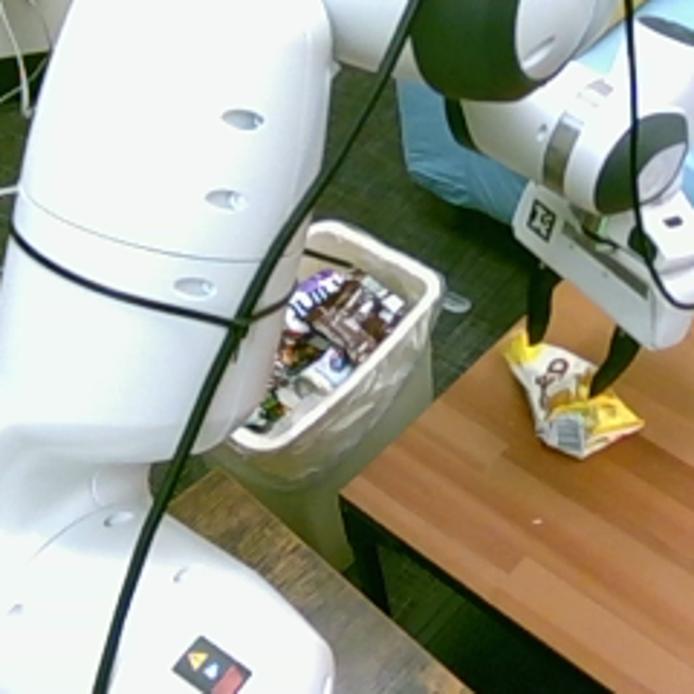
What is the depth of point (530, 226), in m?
1.045
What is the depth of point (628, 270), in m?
0.964
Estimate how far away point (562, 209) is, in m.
1.007
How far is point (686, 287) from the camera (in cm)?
93.7
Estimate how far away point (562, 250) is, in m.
1.019
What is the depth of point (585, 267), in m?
1.001
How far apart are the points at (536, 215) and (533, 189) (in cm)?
2.4
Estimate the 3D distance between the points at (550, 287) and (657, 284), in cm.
15.2
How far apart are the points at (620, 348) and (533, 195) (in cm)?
16.0
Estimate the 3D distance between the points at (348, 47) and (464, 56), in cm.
5.9
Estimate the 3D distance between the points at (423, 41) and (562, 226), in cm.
58.1
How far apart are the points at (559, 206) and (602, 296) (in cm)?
9.0
